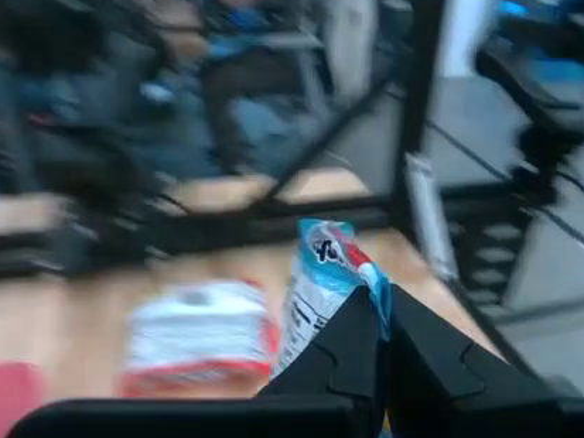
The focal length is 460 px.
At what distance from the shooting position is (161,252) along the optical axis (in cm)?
53.4

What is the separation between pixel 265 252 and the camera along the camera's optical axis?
56.4cm

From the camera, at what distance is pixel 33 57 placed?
38.2 centimetres

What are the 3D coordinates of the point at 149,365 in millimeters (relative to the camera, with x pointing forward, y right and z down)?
(383, -115, 119)

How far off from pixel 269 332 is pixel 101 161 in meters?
0.234

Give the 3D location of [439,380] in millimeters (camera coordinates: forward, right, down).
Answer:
(61, 20, 22)

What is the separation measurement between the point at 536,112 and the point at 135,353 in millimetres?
593

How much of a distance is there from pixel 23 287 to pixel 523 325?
5.308 feet

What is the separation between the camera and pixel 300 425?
0.035 meters

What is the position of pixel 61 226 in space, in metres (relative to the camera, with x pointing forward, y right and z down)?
(0.538, -0.255, 0.009)

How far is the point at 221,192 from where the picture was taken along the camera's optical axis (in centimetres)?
68.2

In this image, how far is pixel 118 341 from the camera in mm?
442

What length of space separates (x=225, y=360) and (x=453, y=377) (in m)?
0.356

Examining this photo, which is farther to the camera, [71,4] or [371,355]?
[71,4]

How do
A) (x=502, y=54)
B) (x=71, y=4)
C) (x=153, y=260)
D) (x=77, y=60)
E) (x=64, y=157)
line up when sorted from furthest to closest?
1. (x=502, y=54)
2. (x=153, y=260)
3. (x=64, y=157)
4. (x=77, y=60)
5. (x=71, y=4)

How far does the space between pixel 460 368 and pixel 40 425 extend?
51mm

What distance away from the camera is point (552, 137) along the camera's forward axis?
0.611 metres

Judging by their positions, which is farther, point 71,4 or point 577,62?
point 577,62

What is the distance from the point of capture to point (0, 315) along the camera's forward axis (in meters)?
0.472

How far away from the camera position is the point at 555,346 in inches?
59.73

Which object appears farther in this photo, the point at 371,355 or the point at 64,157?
the point at 64,157

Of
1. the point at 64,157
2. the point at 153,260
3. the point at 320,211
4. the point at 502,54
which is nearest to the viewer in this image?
the point at 64,157

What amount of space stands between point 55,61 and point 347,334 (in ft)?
1.357
